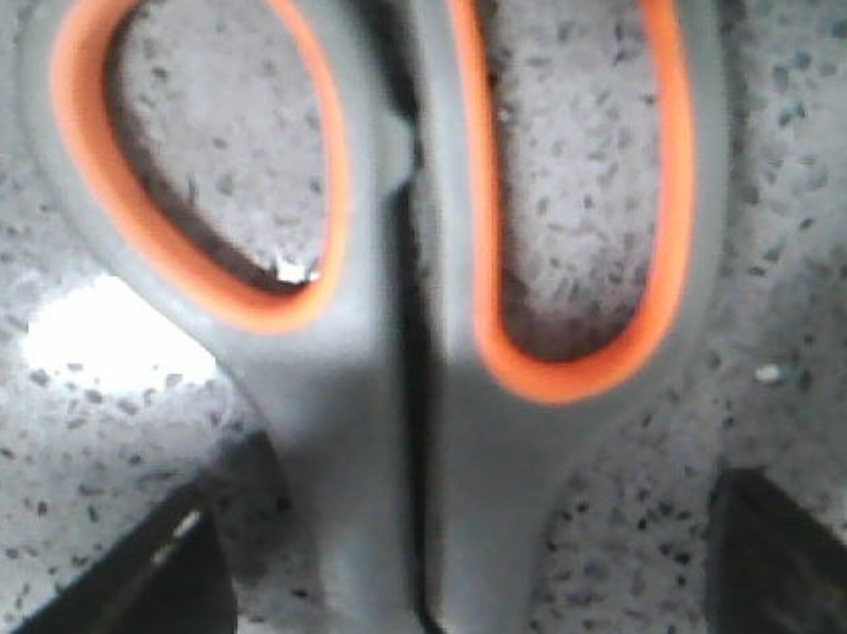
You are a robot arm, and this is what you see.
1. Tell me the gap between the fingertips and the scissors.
About 8 mm
